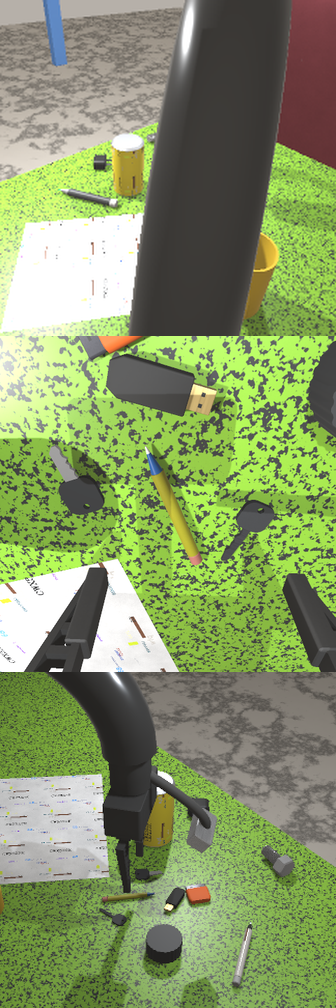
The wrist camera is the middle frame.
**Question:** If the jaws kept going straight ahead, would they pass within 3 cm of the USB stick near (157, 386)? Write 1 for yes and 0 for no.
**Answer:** 0

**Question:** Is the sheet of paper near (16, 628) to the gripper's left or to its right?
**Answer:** Left.

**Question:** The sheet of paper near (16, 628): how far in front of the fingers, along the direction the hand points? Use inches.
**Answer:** Roughly 3 in.

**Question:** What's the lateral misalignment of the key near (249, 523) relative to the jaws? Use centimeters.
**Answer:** 4 cm right.

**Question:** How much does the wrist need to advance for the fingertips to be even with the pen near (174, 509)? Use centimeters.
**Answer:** Roughly 6 cm.

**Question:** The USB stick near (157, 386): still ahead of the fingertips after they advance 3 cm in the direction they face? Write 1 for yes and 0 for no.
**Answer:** 1

